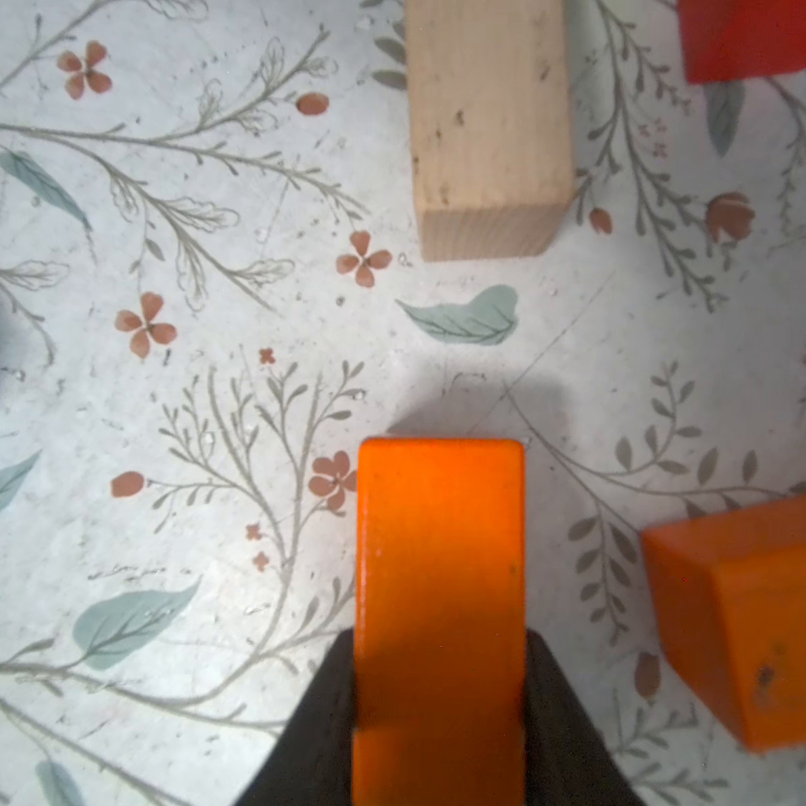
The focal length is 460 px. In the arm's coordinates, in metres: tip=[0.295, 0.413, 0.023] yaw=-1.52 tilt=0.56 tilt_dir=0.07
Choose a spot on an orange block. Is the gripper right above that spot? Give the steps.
Orange block: pixel (441, 564)
Spot straight below the gripper: (446, 659)
Offset right in the image ≈ -0.001 m
Offset up in the image ≈ 0.022 m
Image right, in the arm's axes = (cos(yaw), sin(yaw)) = (cos(-1.52), sin(-1.52)) = (0.051, -0.999)
Image up, in the arm's axes = (-sin(yaw), cos(yaw)) = (0.999, 0.051)
Move = offset right × image right + offset up × image up = -0.001 × (0.051, -0.999) + 0.022 × (0.999, 0.051) = (0.022, 0.002) m
Target = tip + move = (0.295, 0.413) + (0.022, 0.002) = (0.317, 0.415) m
Distance to move = √(0.022² + 0.002²) = 0.022 m
Lined up (within 0.02 m)? 0.022 ≥ 0.02, so no
